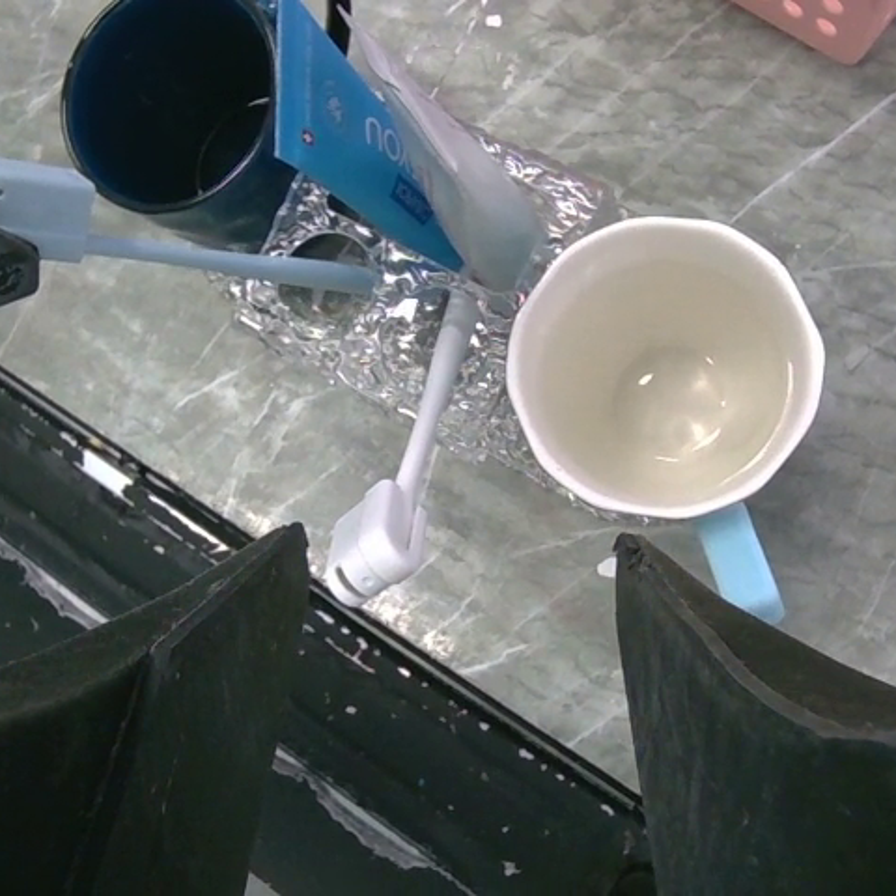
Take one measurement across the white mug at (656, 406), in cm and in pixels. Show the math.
Actual size ≈ 7.9 cm
Opposite edges: (508, 381), (805, 432)
Size in the image = √((805 − 508)² + (432 − 381)²) = 301 px
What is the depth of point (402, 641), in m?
0.349
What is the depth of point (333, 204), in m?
0.281
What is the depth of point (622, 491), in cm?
22.4
